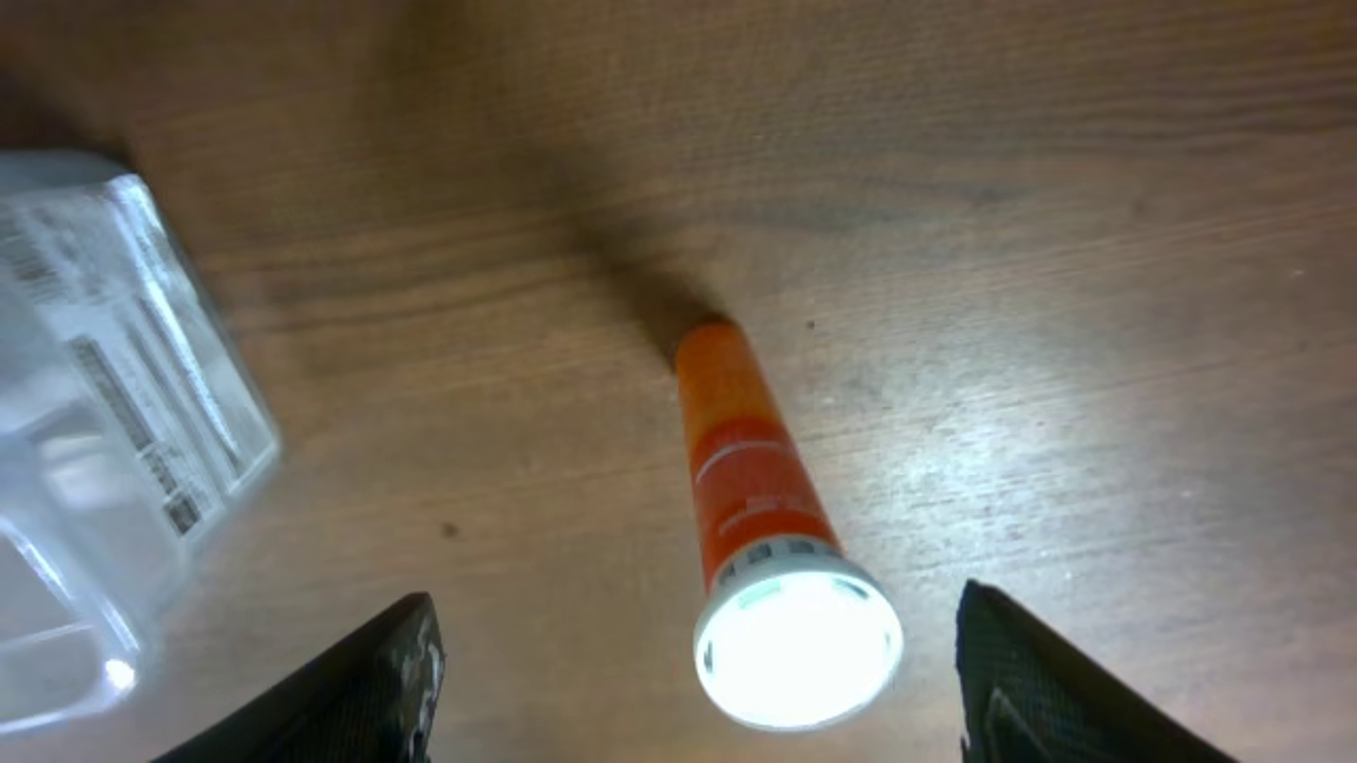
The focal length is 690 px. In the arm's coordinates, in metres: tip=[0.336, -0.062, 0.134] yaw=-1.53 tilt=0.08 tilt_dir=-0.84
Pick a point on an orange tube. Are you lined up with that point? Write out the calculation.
Orange tube: at (741, 467)
Going straight down, the gripper lands at: (647, 321)
Offset right in the image ≈ 0.018 m
Offset up in the image ≈ -0.004 m
Image right, in the arm's axes = (cos(yaw), sin(yaw)) = (cos(-1.53), sin(-1.53)) = (0.041, -0.999)
Image up, in the arm's axes = (-sin(yaw), cos(yaw)) = (0.999, 0.041)
Move = offset right × image right + offset up × image up = 0.018 × (0.041, -0.999) + (-0.004) × (0.999, 0.041) = (-0.003, -0.018) m
Target = tip + move = (0.336, -0.062) + (-0.003, -0.018) = (0.333, -0.080) m
Length of the move = √((-0.003)² + (-0.018)²) = 0.018 m
Lined up (within 0.02 m)? 0.018 < 0.02, so yes
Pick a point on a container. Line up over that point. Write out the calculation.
Container: at (107, 424)
Going straight down, the gripper lands at: (647, 321)
Offset right in the image ≈ -0.132 m
Offset up in the image ≈ -0.004 m
Image right, in the arm's axes = (cos(yaw), sin(yaw)) = (cos(-1.53), sin(-1.53)) = (0.041, -0.999)
Image up, in the arm's axes = (-sin(yaw), cos(yaw)) = (0.999, 0.041)
Move = offset right × image right + offset up × image up = -0.132 × (0.041, -0.999) + (-0.004) × (0.999, 0.041) = (-0.009, 0.132) m
Target = tip + move = (0.336, -0.062) + (-0.009, 0.132) = (0.327, 0.070) m
Length of the move = √((-0.009)² + 0.132²) = 0.132 m
Lined up already (within 0.02 m)? 0.132 ≥ 0.02, so no
